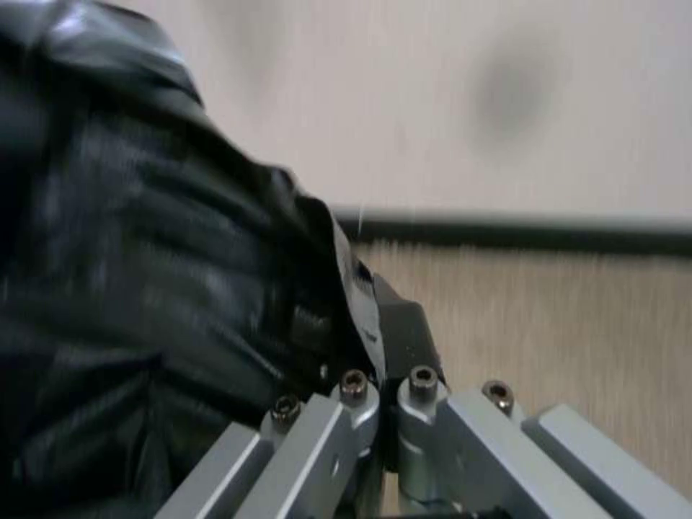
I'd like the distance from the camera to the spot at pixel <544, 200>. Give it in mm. 467mm
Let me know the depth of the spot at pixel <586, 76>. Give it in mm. 372mm
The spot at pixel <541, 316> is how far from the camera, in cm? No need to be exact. 49cm
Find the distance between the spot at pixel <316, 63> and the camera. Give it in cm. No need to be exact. 40cm
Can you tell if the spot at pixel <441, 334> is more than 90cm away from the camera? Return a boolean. False
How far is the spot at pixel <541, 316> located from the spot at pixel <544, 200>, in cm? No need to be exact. 12cm
